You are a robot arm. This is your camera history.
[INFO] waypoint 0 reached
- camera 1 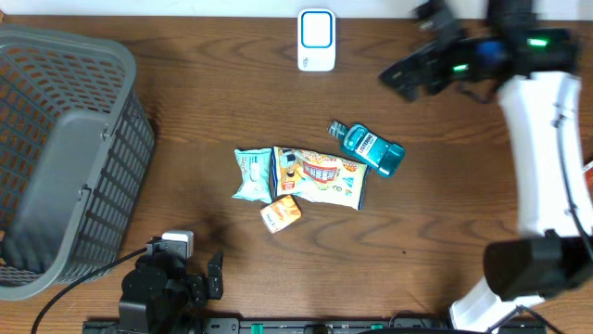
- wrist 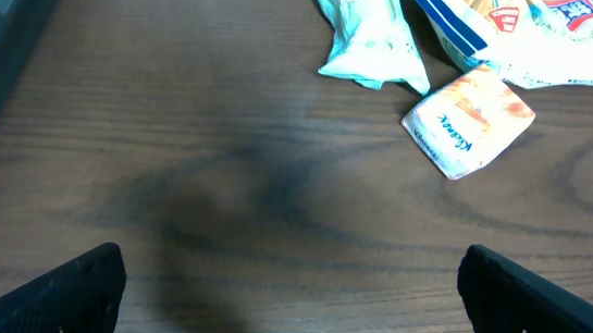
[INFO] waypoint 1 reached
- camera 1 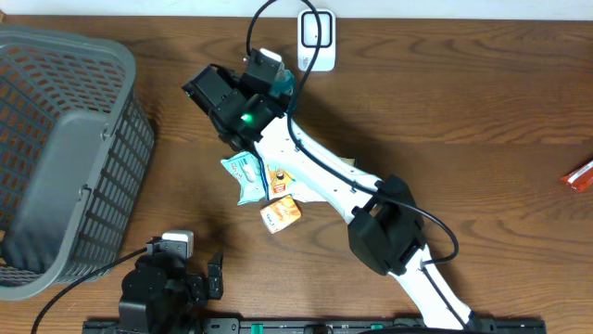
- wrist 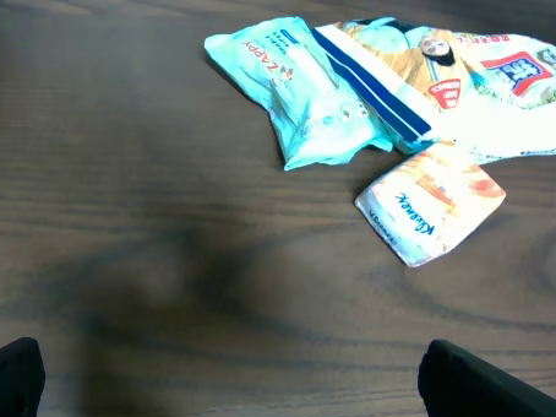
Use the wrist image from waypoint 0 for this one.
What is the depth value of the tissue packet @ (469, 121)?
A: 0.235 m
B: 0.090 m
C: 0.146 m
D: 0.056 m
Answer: A
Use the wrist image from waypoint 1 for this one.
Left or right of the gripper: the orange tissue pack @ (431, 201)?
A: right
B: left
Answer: A
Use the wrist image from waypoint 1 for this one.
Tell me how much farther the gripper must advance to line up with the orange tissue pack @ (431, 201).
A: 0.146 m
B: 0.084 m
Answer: A
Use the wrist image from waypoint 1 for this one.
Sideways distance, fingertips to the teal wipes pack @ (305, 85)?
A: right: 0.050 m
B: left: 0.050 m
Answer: A
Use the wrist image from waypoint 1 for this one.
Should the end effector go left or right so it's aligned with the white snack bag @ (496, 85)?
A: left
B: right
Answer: B
